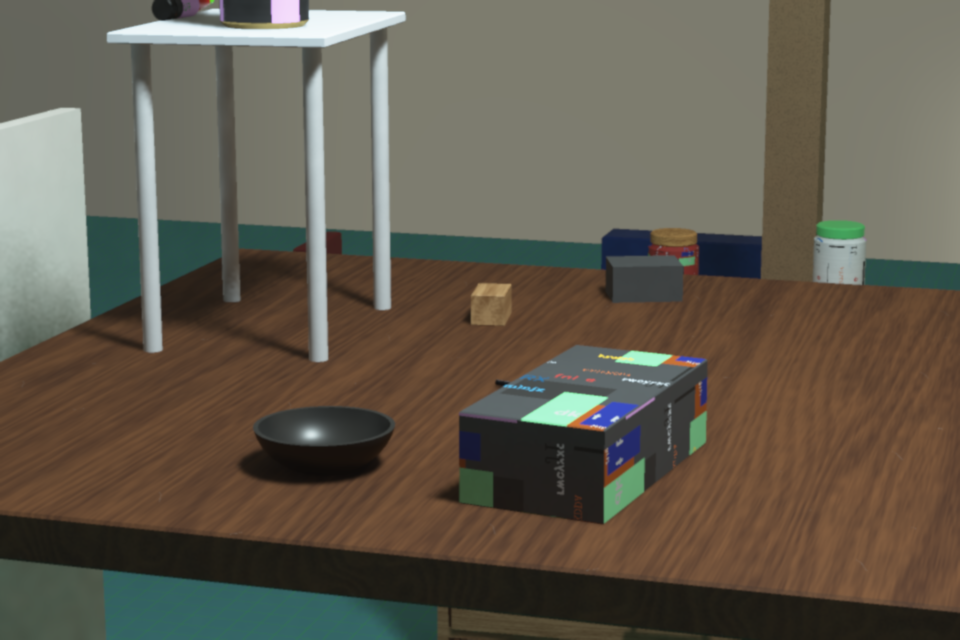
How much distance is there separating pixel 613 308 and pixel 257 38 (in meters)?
0.401

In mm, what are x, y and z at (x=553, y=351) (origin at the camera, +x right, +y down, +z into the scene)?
(55, 24, 1519)

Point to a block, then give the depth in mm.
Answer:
[491, 304], 1596 mm

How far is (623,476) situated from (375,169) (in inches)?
21.54

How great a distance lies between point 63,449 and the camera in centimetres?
127.6

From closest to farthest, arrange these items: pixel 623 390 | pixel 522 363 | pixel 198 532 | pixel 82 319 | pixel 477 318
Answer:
pixel 198 532 < pixel 623 390 < pixel 522 363 < pixel 477 318 < pixel 82 319

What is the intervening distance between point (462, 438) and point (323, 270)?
0.350 m

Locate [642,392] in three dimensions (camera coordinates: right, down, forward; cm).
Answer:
(9.6, 4.3, 119.5)

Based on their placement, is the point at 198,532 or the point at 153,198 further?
the point at 153,198

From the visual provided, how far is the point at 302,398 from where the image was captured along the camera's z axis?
1.392 meters

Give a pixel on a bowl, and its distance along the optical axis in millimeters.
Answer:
[324, 432], 1270 millimeters

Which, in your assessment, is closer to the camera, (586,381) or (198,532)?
(198,532)

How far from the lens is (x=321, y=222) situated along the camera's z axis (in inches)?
57.79

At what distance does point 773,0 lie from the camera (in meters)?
2.942

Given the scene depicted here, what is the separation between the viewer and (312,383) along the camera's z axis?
1430mm

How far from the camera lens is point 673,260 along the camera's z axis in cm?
169.7

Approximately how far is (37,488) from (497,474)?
277 mm

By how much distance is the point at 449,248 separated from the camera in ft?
19.946

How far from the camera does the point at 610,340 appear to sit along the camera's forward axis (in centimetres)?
155.2
